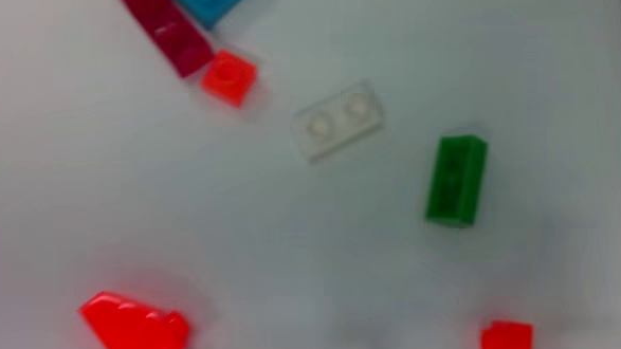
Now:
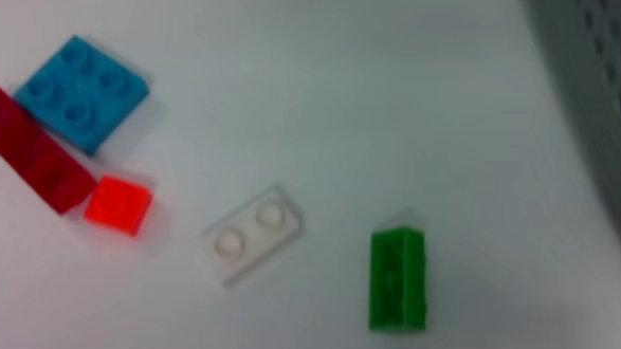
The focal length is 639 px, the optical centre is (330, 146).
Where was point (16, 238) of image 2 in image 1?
[142, 90]
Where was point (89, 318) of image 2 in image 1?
[197, 167]
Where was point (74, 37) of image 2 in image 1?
out of view
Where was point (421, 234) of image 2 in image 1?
[485, 144]
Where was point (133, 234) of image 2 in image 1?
[238, 104]
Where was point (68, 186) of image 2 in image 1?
[190, 54]
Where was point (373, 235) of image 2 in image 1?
[442, 138]
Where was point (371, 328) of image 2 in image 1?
[428, 217]
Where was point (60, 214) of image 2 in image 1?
[182, 77]
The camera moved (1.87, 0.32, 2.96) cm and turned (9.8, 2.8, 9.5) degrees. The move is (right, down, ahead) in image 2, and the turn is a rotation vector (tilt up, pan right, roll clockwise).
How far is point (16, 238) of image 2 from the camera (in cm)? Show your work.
In image 1: (142, 90)
Lens distortion: small
Without the rotation = (142, 90) rotated by (-9.8, -2.8, -9.5) degrees = (109, 234)
Shift in x = 109 − 16 = 93 px
Pixels from centre = 109 − 330 = -221 px
Depth = (focal length × move right − pixels from centre × move ahead) / shift = (639 × 1.87 − (-221) × 2.96) / 93 = (1194.93 − (-654.16)) / 93 = 1849.09 / 93 = 19.9 cm
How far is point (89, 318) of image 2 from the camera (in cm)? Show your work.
In image 1: (197, 167)
Lens distortion: small
Without the rotation = (197, 167) rotated by (-9.8, -2.8, -9.5) degrees = (175, 304)
Shift in x = 175 − 89 = 86 px
Pixels from centre = 175 − 330 = -155 px
Depth = (focal length × move right − pixels from centre × move ahead) / shift = (639 × 1.87 − (-155) × 2.96) / 86 = (1194.93 − (-458.8)) / 86 = 1653.73 / 86 = 19.2 cm
